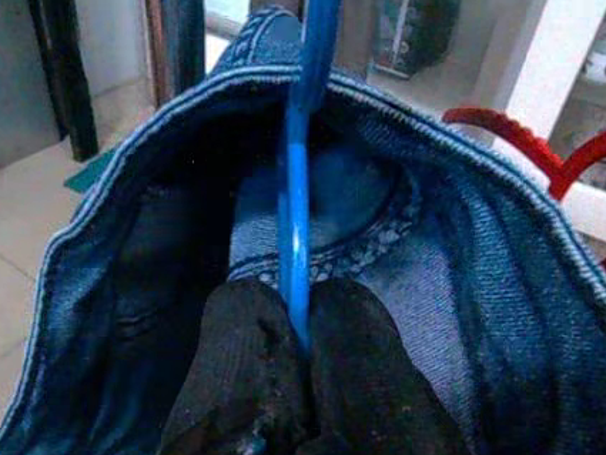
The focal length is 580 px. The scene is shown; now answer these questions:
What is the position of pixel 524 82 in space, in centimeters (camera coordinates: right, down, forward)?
(27.5, -18.1, 75.3)

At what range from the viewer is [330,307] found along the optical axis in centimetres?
8.1

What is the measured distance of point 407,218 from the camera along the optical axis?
0.114m

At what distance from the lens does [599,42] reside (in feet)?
2.415

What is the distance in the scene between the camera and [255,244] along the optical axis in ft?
0.353

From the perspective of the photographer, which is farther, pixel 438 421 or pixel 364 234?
pixel 364 234

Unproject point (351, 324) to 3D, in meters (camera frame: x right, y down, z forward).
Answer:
(0.006, 0.013, 0.076)

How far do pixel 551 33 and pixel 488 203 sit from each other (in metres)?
0.697

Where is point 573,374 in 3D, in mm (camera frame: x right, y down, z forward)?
(42, 23, 91)

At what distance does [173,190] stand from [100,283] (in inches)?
0.96

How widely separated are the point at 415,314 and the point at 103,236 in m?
0.062

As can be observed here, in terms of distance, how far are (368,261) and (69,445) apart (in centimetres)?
8.1

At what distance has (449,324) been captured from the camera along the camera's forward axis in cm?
10.9

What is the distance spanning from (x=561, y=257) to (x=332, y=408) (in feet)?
0.149

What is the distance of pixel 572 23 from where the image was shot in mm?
688

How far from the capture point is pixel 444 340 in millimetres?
110

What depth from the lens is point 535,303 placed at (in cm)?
9.5

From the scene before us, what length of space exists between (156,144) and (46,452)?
0.265ft

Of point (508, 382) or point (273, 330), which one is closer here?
point (273, 330)

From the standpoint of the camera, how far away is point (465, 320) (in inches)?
4.23
